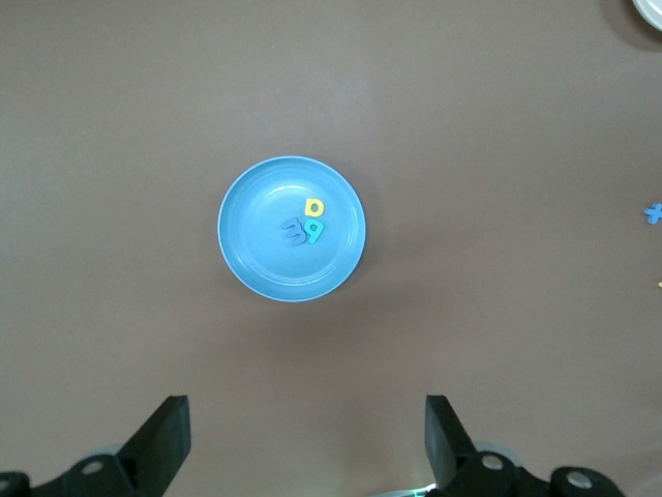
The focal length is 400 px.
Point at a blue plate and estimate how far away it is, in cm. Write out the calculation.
Location: (291, 216)
Edge pixels: (218, 229), (365, 229)
Apparent span = 365 - 218 = 147 px
Physical span ≈ 19.6 cm
Depth = focal length · physical span / apparent span = 400 · 19.6 / 147 = 53.3 cm
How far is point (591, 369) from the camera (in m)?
0.619
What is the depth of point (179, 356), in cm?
58.8
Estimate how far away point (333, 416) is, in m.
0.617
